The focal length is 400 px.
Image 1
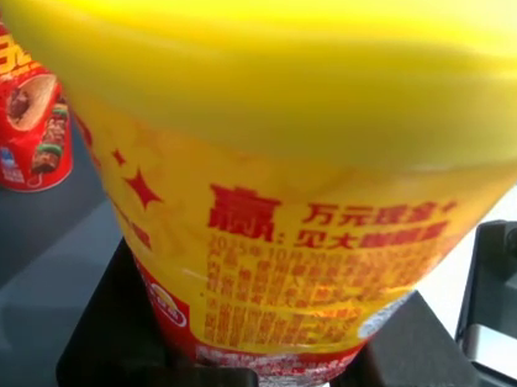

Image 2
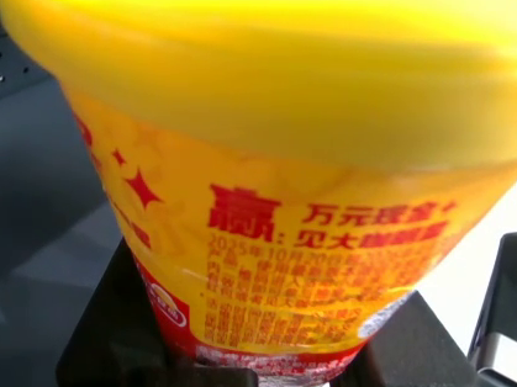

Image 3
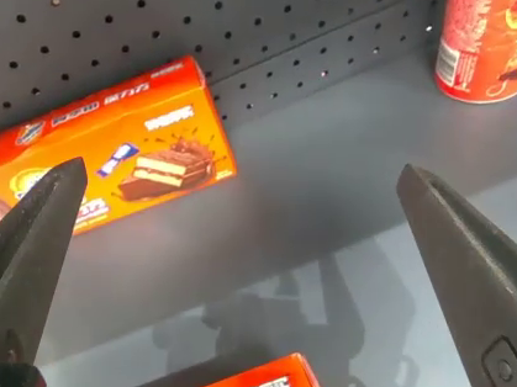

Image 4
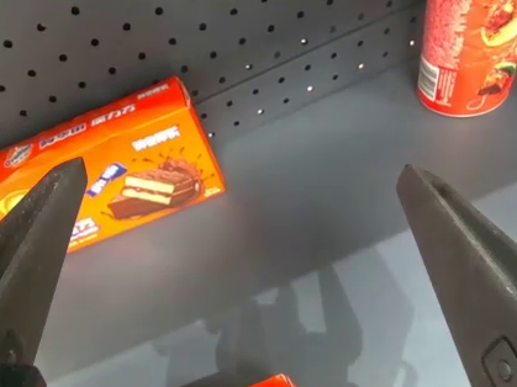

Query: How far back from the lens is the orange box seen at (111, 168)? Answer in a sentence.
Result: The scene depth at the orange box seen at (111, 168) is 11.0 inches.
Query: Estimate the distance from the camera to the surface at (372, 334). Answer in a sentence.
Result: Looking through the camera, the surface at (372, 334) is about 10.2 inches away.
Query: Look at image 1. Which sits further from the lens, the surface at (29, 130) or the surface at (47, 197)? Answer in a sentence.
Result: Ranking the surface at (47, 197) and the surface at (29, 130) by depth, the farther comes out as the surface at (47, 197).
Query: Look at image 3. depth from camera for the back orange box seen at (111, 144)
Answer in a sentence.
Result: The camera sees the back orange box seen at (111, 144) at a depth of 10.7 inches.
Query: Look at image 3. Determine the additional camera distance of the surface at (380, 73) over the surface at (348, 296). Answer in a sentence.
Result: Taking the surface at (348, 296) as the reference, the surface at (380, 73) is farther away by 4.2 inches.
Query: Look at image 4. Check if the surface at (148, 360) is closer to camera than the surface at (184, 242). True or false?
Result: true
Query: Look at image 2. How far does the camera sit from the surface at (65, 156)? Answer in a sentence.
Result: From the lens, the surface at (65, 156) is about 12.7 inches away.
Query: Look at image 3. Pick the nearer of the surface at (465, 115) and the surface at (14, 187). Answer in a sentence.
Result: Of the surface at (465, 115) and the surface at (14, 187), the shallower in depth is the surface at (14, 187).
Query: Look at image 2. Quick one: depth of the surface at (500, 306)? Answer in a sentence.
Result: The camera sees the surface at (500, 306) at a depth of 18.2 inches.
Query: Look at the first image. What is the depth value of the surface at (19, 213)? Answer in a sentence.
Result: The camera's distance to the surface at (19, 213) comes out to 11.6 inches.
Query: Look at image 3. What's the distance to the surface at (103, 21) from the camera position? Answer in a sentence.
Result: Measured from the camera, the surface at (103, 21) is 10.1 inches away.
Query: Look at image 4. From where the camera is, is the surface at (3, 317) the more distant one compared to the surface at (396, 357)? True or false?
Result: false
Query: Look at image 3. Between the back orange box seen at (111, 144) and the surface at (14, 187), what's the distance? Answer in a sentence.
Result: Between the back orange box seen at (111, 144) and the surface at (14, 187), the distance is 3.0 inches.
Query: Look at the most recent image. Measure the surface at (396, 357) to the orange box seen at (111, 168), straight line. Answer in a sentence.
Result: The 3D distance between the surface at (396, 357) and the orange box seen at (111, 168) comes to 8.7 inches.
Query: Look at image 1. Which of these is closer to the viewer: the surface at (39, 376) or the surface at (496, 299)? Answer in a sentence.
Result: Of the surface at (39, 376) and the surface at (496, 299), the shallower in depth is the surface at (39, 376).
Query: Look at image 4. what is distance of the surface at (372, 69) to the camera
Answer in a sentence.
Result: The photo places the surface at (372, 69) at a depth of 15.0 inches.
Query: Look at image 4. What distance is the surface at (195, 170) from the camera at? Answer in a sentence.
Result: By my estimate, the surface at (195, 170) is 12.2 inches from the camera.
